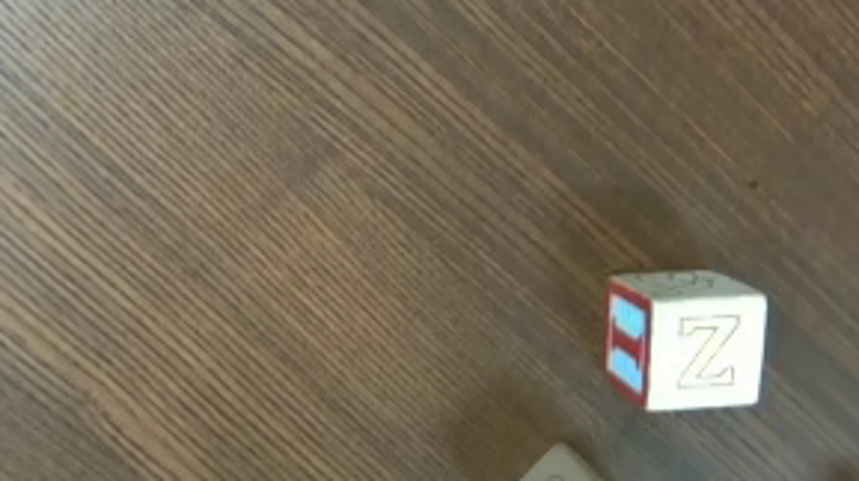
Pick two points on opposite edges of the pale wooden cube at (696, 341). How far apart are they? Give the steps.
Real span ≈ 3.8 cm
Endpoints: (607, 341), (762, 341)
Span in the image = 762 − 607 = 155 px
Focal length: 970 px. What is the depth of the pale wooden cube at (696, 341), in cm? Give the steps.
Depth = focal length × real span / span in the image = 970 × 3.8 / 155 = 23.8 cm
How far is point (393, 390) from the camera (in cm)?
27.2
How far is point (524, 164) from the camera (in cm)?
26.0
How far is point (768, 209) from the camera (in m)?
0.269
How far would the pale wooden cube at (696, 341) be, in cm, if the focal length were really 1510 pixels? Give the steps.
Depth = focal length × real span / span in the image = 1510 × 3.8 / 155 = 37.0 cm
